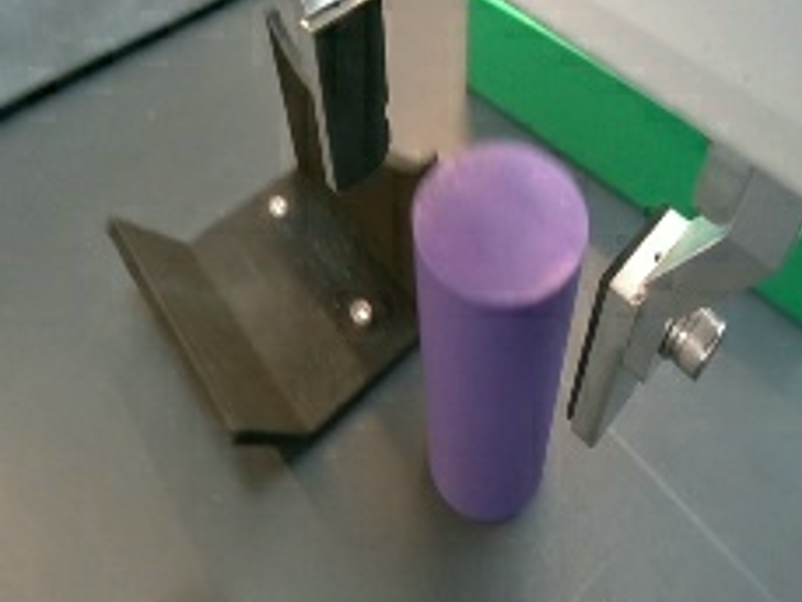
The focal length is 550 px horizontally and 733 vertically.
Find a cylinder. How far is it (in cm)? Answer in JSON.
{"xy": [499, 225], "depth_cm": 15.3}
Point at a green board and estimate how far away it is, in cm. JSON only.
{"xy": [576, 106], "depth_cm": 29.8}
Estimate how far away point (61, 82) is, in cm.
37.0
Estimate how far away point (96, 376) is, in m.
0.262
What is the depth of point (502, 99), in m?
0.336
